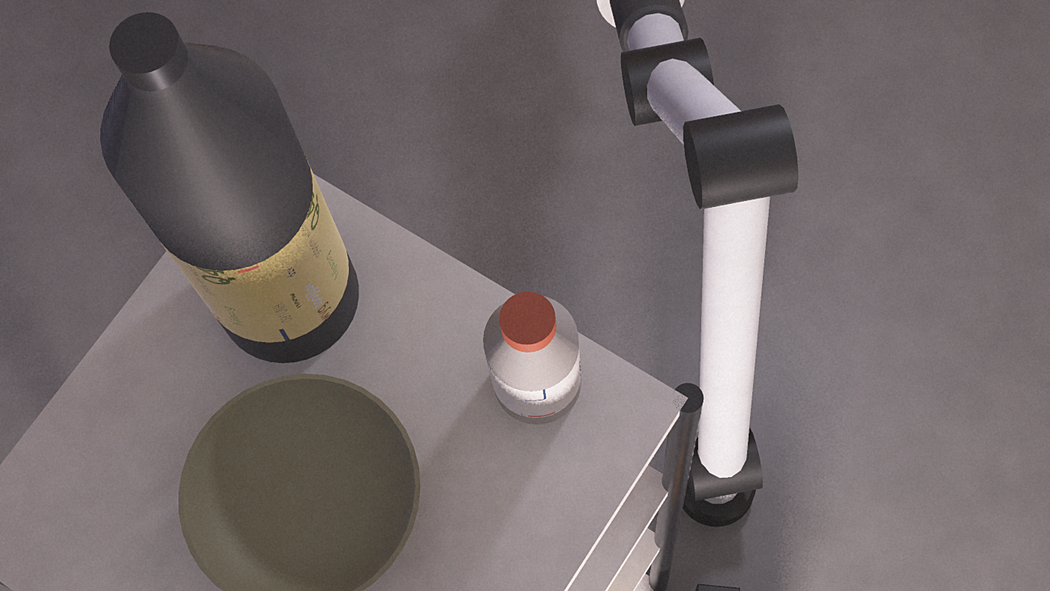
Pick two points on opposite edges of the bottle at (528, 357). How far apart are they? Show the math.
Actual span ≈ 5.1 cm
Opposite edges: (487, 362), (579, 353)
Span in the image = √((579 − 487)² + (362 − 353)²) = 92 px
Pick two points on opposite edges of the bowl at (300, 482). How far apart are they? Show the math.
Actual span ≈ 13.6 cm
Opposite edges: (180, 482), (419, 482)
Span in the image = 419 − 180 = 239 px
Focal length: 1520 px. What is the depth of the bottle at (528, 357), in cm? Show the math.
Distance from the camera = focal length × actual span / span in the image = 1520 × 5.1 / 92 = 84.3 cm
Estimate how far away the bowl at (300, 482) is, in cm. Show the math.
Distance from the camera = focal length × actual span / span in the image = 1520 × 13.6 / 239 = 86.5 cm
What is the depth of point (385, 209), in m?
1.670
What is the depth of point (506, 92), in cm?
171.3
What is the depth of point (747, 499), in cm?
150.1
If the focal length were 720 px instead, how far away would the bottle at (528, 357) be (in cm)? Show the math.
Distance from the camera = focal length × actual span / span in the image = 720 × 5.1 / 92 = 39.9 cm
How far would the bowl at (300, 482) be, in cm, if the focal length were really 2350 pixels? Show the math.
Distance from the camera = focal length × actual span / span in the image = 2350 × 13.6 / 239 = 133.7 cm
